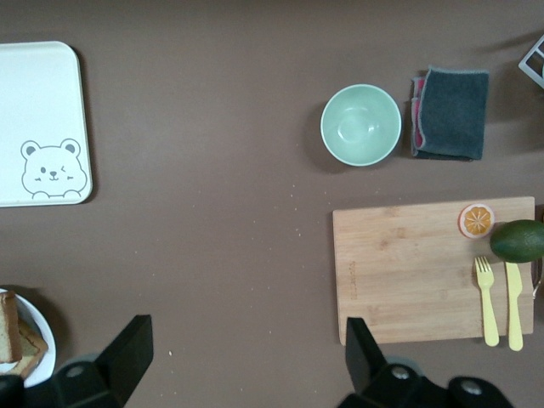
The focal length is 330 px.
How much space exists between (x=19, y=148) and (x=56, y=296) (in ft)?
0.888

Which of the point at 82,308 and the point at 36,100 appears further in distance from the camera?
the point at 82,308

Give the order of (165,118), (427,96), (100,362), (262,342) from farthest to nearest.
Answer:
(262,342)
(165,118)
(427,96)
(100,362)

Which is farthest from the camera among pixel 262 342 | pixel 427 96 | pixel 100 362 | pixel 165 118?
pixel 262 342

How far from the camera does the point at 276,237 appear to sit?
0.569 meters

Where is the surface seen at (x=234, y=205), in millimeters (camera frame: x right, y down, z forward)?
(-68, 0, 565)

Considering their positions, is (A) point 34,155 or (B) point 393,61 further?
(A) point 34,155

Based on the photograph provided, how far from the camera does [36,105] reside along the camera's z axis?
0.554 meters

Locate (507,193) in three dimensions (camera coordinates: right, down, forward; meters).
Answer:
(0.391, -0.020, 0.545)

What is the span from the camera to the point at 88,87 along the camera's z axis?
1.804ft

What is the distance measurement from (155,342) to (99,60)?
50.3cm

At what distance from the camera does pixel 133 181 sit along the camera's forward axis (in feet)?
1.856

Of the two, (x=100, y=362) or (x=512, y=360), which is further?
(x=512, y=360)

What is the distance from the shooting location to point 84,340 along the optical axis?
605mm

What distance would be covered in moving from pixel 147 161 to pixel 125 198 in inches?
3.03

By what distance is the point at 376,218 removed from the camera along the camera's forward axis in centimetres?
54.6

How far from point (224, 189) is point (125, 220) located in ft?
0.608

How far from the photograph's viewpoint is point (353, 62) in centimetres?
53.2

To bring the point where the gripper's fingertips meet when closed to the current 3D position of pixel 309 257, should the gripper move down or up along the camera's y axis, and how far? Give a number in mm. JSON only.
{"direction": "down", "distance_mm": 31}

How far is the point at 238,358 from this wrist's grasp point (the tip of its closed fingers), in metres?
0.488

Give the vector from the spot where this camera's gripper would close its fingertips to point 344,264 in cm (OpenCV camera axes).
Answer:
(13.0, 4.1, 39.3)

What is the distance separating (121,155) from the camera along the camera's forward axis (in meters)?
0.561

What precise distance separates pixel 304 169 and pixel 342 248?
0.148 m

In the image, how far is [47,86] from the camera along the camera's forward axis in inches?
21.61

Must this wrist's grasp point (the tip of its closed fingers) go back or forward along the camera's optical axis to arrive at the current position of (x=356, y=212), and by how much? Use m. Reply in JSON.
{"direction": "forward", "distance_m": 0.383}

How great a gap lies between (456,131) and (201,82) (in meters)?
0.420

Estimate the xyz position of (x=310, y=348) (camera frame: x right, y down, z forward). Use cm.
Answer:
(6.6, 25.8, 59.0)
